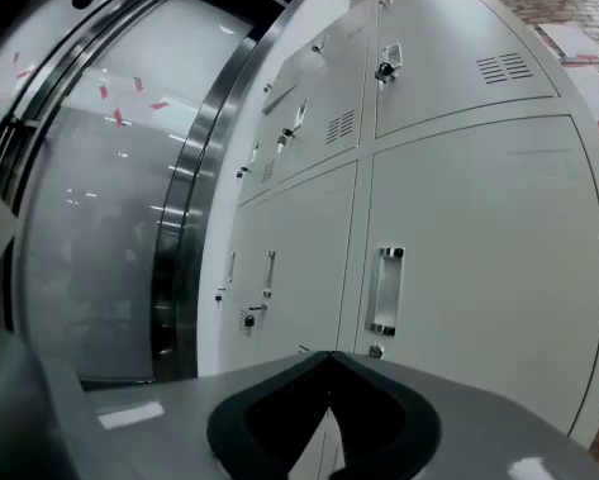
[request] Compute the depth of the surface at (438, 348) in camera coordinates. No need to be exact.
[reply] 0.14 m
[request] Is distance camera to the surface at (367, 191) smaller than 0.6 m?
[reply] yes
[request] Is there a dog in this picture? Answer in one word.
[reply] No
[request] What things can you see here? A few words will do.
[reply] Metal cabinets, handles, keys, frosted glass, gripper
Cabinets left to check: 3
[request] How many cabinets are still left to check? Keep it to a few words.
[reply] 3 cabinets
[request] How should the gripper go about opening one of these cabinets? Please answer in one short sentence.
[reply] Make sure it's unlocked, then grip the handle firmly and pull gently.
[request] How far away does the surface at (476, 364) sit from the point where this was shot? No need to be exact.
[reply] 0.10 m
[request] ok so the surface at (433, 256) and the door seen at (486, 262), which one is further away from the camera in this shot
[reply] the surface at (433, 256)
